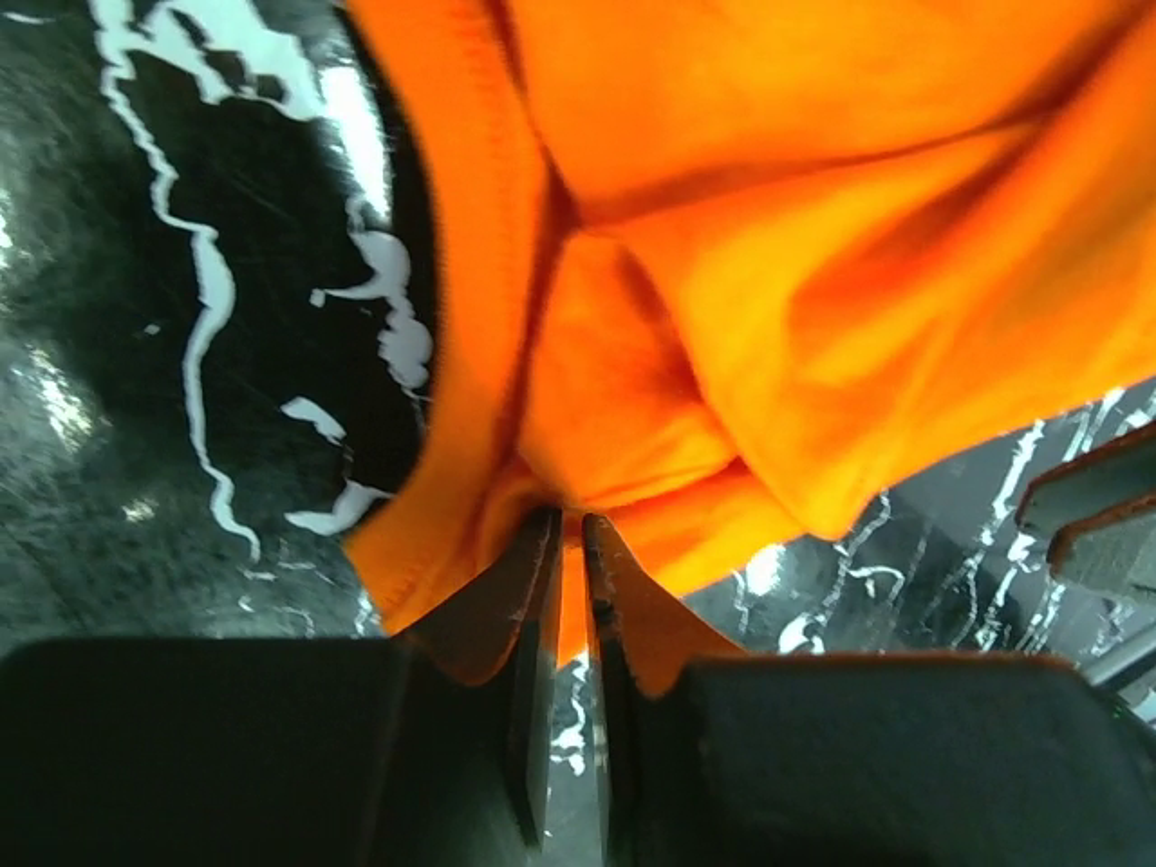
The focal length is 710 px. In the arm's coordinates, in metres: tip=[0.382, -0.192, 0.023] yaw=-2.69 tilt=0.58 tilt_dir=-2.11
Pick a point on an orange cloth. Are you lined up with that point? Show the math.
Orange cloth: at (781, 251)
Where the gripper would land: (571, 531)
Offset right in the image ~ 0.035 m
Offset up in the image ~ 0.059 m
Image right, in the arm's axes = (cos(yaw), sin(yaw)) = (cos(-2.69), sin(-2.69)) = (-0.900, -0.436)
Image up, in the arm's axes = (-sin(yaw), cos(yaw)) = (0.436, -0.900)
Move = offset right * image right + offset up * image up = 0.035 * (-0.900, -0.436) + 0.059 * (0.436, -0.900) = (-0.006, -0.068) m
Goal = tip + move = (0.382, -0.192) + (-0.006, -0.068) = (0.376, -0.260) m
Distance to move = sqrt((-0.006)**2 + (-0.068)**2) = 0.068 m
Lined up (within 0.02 m)? 0.068 >= 0.02, so no
